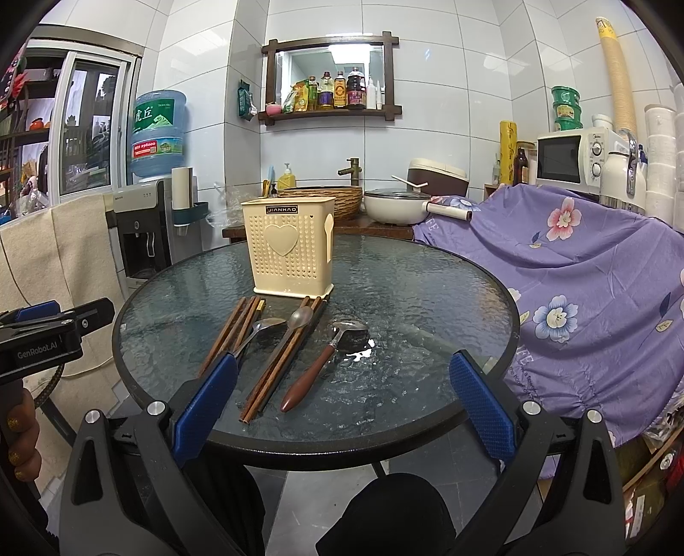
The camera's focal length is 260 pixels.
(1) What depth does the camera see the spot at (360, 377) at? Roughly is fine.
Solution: 0.25 m
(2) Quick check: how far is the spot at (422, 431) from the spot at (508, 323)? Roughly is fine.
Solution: 0.24 m
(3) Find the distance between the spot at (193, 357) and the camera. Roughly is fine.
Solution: 0.27 m
